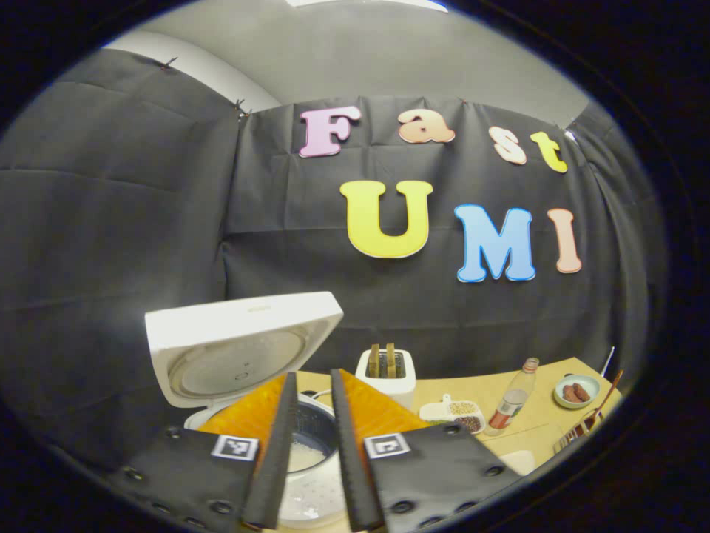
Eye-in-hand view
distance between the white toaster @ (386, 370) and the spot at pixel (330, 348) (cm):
37
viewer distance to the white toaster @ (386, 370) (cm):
53
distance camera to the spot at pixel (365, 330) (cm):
83
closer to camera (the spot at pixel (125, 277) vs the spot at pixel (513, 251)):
spot at pixel (125, 277)
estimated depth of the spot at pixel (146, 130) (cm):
47
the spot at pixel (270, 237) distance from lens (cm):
91
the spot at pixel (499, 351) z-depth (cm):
72
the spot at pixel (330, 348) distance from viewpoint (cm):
84
